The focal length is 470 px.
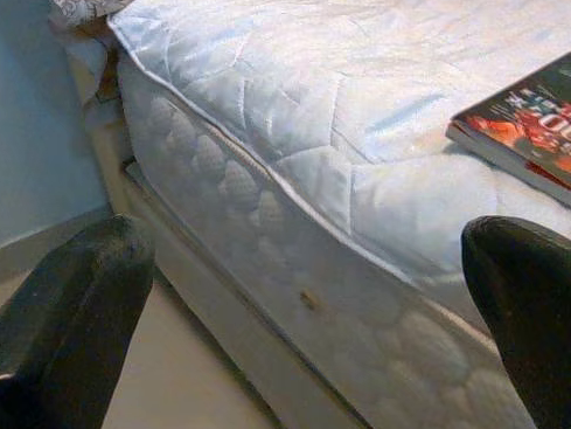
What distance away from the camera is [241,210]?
507mm

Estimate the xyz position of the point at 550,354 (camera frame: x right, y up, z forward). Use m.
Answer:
(0.042, -0.022, 0.077)

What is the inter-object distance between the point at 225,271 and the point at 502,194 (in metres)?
0.373

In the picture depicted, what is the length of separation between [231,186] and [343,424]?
28.0cm

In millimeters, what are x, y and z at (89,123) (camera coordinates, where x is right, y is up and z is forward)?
(-340, 157, 809)

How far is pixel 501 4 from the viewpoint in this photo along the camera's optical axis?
0.632 m

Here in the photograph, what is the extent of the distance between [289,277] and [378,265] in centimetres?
13.3

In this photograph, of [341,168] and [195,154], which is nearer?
[341,168]

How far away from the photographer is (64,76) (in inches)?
34.40

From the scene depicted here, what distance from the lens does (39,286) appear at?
0.228 feet

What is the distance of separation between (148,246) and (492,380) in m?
0.290

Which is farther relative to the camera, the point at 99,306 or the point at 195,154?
the point at 195,154

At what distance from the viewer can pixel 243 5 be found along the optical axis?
66.3 centimetres

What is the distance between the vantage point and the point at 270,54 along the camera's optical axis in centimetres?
53.2

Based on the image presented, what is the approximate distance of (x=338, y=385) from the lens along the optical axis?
0.485 meters

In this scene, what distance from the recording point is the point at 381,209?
0.364m

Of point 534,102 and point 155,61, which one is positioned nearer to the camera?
point 534,102

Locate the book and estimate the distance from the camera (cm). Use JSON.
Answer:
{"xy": [559, 136], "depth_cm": 34.6}
